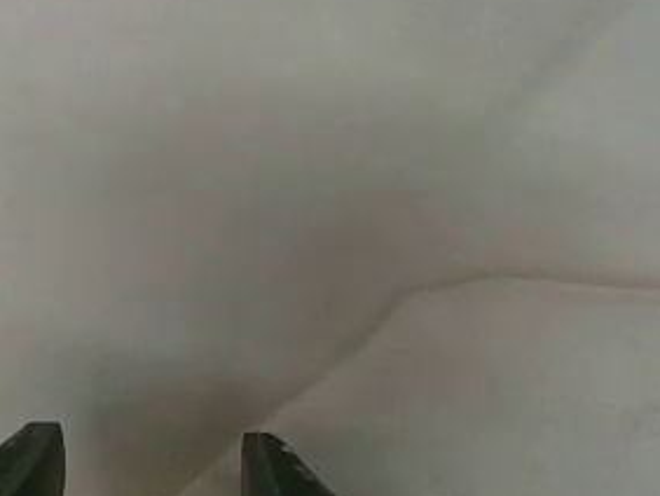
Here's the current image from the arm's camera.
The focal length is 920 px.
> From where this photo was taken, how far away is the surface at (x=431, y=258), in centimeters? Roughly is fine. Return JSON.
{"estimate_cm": 16}
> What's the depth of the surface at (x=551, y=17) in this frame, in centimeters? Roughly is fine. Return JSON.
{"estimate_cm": 16}
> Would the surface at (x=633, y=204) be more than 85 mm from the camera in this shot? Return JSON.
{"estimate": true}
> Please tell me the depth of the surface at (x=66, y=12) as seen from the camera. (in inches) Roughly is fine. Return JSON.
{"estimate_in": 6}
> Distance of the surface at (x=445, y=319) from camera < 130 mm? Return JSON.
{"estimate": false}
